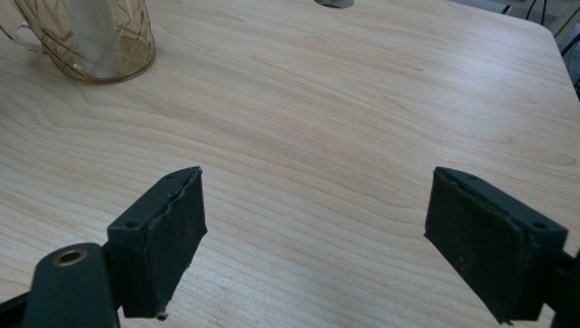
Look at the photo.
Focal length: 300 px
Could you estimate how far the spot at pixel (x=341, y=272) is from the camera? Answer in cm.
14.6 centimeters

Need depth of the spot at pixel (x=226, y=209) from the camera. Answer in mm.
161 millimeters

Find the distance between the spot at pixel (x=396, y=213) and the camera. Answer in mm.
170 millimeters

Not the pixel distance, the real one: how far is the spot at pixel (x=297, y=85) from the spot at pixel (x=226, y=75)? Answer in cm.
5.7 centimeters

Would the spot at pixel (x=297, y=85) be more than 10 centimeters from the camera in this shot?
Yes

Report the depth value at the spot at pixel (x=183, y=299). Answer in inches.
5.2 inches

